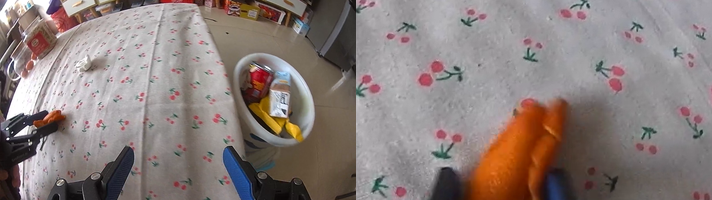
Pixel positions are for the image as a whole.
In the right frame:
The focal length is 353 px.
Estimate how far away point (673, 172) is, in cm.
13.7
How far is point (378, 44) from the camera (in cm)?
15.2
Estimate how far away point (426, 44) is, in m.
0.155
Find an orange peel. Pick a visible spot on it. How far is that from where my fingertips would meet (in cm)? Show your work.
Where the fingertips would meet: pixel (500, 183), depth ≈ 13.1 cm
Orange peel: pixel (511, 189), depth ≈ 10.8 cm
Ahead = object depth - fingertip depth = 10.8 - 13.1 = -2.3 cm
Right of the fingertips ≈ 0.3 cm
Down from the fingertips ≈ -0.4 cm
Straight-line distance = √(ahead² + right² + down²) = √((-2.3)² + 0.3² + (-0.4)²) = 2.4 cm
